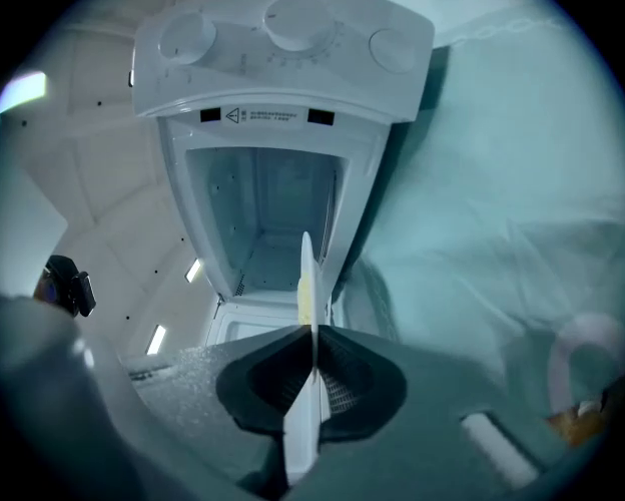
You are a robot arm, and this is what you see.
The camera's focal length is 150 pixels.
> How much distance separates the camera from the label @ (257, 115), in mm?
The depth is 94 millimetres.
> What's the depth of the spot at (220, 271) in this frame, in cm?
Looks like 23.5 centimetres.
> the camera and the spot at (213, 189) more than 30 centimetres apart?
no
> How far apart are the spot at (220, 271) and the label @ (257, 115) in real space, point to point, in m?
Somewhere around 0.231 metres.
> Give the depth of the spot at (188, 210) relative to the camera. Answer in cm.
Looks like 15.3 centimetres.
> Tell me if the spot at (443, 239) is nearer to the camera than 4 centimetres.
no
